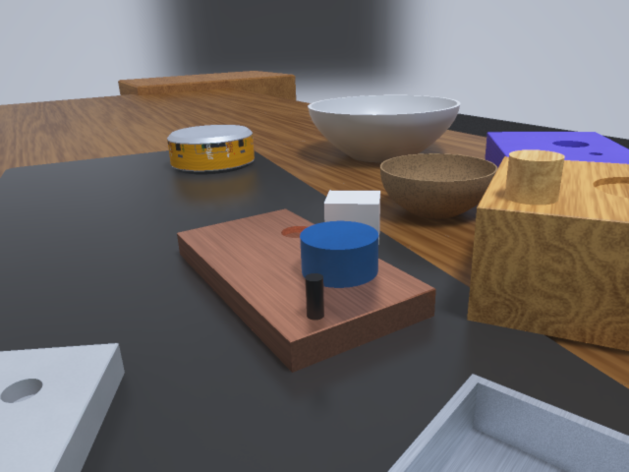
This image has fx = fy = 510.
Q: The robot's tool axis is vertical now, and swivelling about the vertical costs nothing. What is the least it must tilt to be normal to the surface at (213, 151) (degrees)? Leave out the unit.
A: 90
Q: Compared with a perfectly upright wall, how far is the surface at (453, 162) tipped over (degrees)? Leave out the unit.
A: 8
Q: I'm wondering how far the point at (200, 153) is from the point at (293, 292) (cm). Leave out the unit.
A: 29
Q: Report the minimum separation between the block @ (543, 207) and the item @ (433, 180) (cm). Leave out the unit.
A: 3
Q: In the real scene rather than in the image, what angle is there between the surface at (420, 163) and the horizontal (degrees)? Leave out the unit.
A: 80
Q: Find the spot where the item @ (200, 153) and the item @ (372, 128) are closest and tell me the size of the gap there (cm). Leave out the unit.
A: 6
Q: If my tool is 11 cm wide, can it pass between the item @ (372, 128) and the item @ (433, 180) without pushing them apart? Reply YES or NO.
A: NO
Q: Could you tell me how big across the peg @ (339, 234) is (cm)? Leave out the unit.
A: 4
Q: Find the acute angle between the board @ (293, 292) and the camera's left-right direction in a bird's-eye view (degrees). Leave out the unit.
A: 58
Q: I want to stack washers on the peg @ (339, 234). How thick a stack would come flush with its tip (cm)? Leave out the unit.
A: 2
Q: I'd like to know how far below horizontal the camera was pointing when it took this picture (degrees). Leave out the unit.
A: 22
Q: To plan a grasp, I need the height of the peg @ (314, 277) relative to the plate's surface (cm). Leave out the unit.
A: 2
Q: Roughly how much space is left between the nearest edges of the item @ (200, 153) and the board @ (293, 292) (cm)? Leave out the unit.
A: 17
